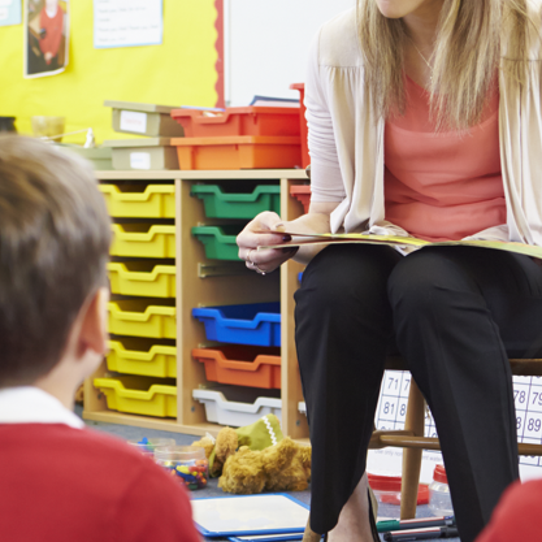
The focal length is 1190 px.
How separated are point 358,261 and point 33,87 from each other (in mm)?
2574

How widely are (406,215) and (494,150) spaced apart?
0.16 m

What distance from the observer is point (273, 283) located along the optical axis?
331 cm

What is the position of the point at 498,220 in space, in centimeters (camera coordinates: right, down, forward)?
(33, -7, 174)

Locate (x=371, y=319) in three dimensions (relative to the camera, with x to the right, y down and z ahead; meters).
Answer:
(0.13, 0.06, 1.61)

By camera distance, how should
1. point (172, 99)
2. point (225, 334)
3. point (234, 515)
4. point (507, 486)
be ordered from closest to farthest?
point (507, 486), point (234, 515), point (225, 334), point (172, 99)

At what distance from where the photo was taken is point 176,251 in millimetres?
3047

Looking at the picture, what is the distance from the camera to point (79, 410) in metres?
3.59

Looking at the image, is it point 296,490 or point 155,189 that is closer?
point 296,490

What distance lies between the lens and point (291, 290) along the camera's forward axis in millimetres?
2820

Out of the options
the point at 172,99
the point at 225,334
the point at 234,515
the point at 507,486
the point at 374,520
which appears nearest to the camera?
the point at 507,486

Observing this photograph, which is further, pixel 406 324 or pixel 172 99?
pixel 172 99

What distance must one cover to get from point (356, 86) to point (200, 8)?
1831mm

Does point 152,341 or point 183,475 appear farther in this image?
point 152,341

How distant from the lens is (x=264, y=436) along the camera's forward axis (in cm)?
255

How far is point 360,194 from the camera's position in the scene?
1.78 m

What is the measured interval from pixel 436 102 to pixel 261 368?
130 centimetres

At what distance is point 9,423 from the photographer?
0.71 meters

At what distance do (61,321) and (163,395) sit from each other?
2.44 metres

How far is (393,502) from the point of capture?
2320 millimetres

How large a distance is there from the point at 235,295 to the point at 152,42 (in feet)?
2.99

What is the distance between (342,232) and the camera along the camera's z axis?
6.00ft

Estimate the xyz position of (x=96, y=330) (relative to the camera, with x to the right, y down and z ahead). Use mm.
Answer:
(-114, 39, 776)
